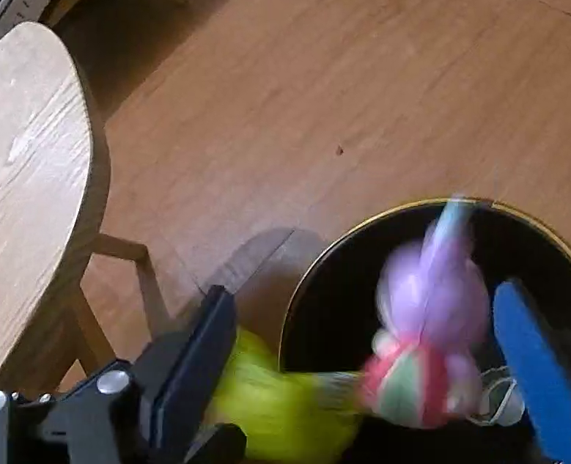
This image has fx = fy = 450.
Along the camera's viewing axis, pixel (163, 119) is 0.987 meters out.
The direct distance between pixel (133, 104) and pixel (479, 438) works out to 1.040 meters.
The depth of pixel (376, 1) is 0.853 meters.
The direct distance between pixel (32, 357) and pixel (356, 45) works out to 0.792 meters.
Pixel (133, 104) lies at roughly 1.075 meters from the camera.
